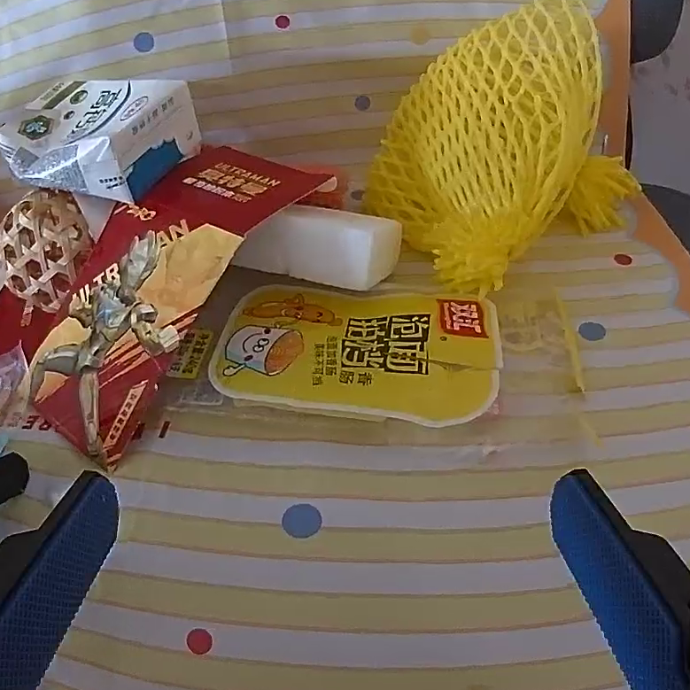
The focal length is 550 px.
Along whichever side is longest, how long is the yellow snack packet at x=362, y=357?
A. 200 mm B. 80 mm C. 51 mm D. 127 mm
D.

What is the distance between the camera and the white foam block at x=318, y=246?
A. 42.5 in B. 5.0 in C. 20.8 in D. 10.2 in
D.

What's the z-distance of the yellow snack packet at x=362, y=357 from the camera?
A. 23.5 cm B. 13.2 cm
A.

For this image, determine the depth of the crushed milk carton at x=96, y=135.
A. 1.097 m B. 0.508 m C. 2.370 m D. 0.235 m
D.

